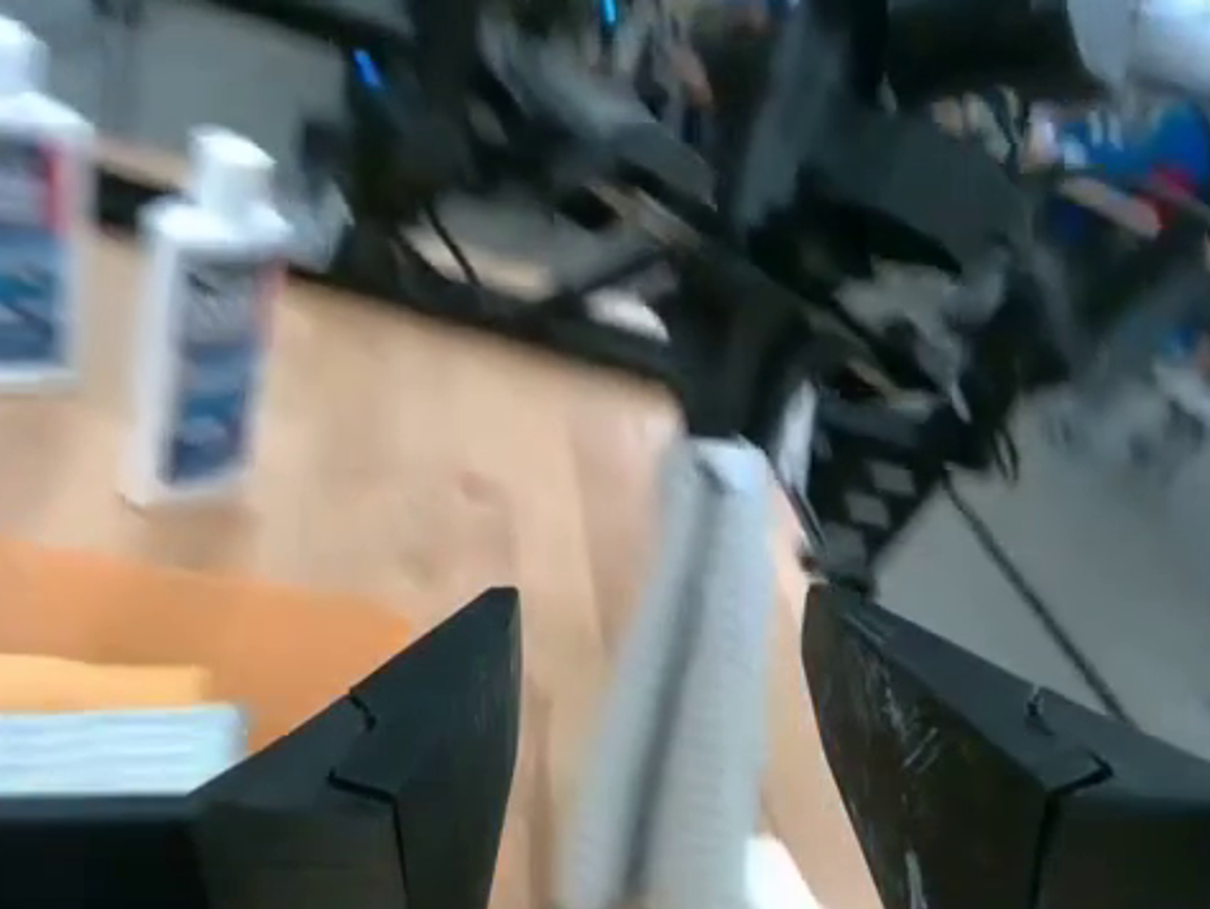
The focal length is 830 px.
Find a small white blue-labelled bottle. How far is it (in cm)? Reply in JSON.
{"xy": [213, 231], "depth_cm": 34.0}
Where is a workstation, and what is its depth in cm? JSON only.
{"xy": [453, 476], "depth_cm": 52.0}
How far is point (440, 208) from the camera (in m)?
0.66
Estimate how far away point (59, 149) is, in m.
0.38
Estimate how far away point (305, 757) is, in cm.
6.3
